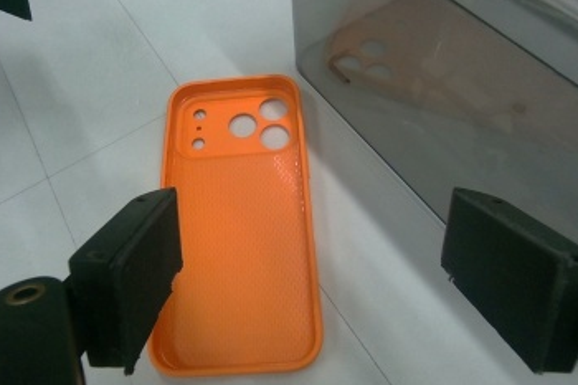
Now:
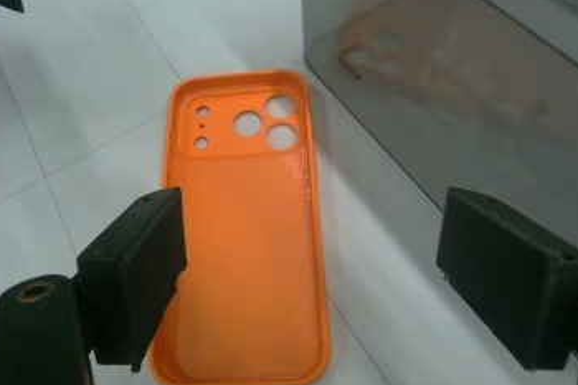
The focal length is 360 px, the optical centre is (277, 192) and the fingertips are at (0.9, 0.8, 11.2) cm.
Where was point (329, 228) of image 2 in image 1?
[320, 222]
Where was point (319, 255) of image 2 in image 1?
[311, 248]
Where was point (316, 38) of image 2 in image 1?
[307, 46]
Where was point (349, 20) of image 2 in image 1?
[338, 29]
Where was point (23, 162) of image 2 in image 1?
[27, 164]
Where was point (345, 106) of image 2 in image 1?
[335, 108]
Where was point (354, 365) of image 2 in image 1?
[345, 350]
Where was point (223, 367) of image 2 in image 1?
[220, 355]
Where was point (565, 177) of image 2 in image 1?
[545, 173]
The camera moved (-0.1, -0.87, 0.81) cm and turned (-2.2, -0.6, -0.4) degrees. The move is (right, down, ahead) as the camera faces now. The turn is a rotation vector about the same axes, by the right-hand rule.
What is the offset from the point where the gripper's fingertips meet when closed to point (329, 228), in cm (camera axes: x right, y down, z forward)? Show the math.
Match in image 1: (320, 222)
Lens distortion: small
Without the rotation = (320, 222) rotated by (2.2, 0.6, 0.4) degrees = (324, 208)
Parallax in y = 208 - 228 = -20 px
Pixels from centre = 208 - 192 = 16 px
Depth = (focal length · move down - pixels from centre · move ahead) / parallax = (360 · (-0.87) - 16 · 0.81) / (-20) = (-313.2 - 12.96) / (-20) = -326.16 / (-20) = 16.3 cm
Right of the camera = (x - centre x) · depth / focal length = (329 - 277) · 16.3 / 360 = 2.4 cm
Down from the camera = (y - centre y) · depth / focal length = (228 - 192) · 16.3 / 360 = 1.6 cm
From the fingertips = (right, down, depth) - fingertips = (2.4, 1.6, 16.3) - (0.9, 0.8, 11.2) = (1.5, 0.8, 5.1) cm
Between the fingers? no
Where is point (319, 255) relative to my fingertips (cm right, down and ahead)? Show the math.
Match in image 1: (311, 248)
Lens distortion: small
Without the rotation = (311, 248) rotated by (2.2, 0.6, 0.4) degrees = (314, 234)
Parallax in y = 234 - 255 = -21 px
Pixels from centre = 234 - 192 = 42 px
Depth = (focal length · move down - pixels from centre · move ahead) / parallax = (360 · (-0.87) - 42 · 0.81) / (-21) = (-313.2 - 34.02) / (-21) = -347.22 / (-21) = 16.5 cm
Right of the camera = (x - centre x) · depth / focal length = (319 - 277) · 16.5 / 360 = 1.9 cm
Down from the camera = (y - centre y) · depth / focal length = (255 - 192) · 16.5 / 360 = 2.9 cm
From the fingertips = (right, down, depth) - fingertips = (1.9, 2.9, 16.5) - (0.9, 0.8, 11.2) = (1.0, 2.1, 5.3) cm
Between the fingers? no
